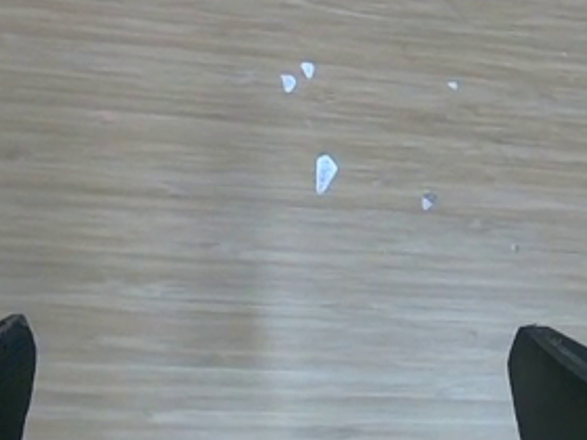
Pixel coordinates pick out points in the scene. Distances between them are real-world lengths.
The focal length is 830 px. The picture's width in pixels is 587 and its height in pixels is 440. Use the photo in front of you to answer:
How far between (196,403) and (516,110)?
19.0cm

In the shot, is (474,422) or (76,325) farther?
(474,422)

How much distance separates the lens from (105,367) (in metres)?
0.33

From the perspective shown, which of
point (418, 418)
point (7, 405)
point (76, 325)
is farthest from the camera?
point (418, 418)

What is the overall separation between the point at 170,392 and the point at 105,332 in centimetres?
3.6

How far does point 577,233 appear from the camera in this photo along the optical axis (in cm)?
37.0

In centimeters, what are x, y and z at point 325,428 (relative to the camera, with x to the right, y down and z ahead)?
(1.4, 8.7, 34.2)

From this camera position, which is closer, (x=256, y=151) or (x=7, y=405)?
(x=7, y=405)

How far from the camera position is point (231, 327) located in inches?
13.29

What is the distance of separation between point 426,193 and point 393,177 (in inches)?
0.66

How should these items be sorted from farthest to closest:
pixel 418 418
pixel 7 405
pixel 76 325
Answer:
1. pixel 418 418
2. pixel 76 325
3. pixel 7 405

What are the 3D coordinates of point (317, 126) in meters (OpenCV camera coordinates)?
(0.010, -0.039, 0.351)

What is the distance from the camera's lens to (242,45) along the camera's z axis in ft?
1.14

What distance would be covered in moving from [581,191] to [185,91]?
0.18 metres

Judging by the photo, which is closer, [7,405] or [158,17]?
[7,405]

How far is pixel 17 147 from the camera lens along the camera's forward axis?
328 millimetres

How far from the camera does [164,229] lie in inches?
13.22

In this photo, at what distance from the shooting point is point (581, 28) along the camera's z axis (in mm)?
379

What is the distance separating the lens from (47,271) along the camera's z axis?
326mm

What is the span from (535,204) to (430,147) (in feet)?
0.18

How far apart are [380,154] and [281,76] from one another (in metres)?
0.05

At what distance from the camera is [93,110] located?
13.16 inches

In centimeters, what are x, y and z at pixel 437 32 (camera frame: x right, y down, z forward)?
(6.3, -8.3, 36.5)
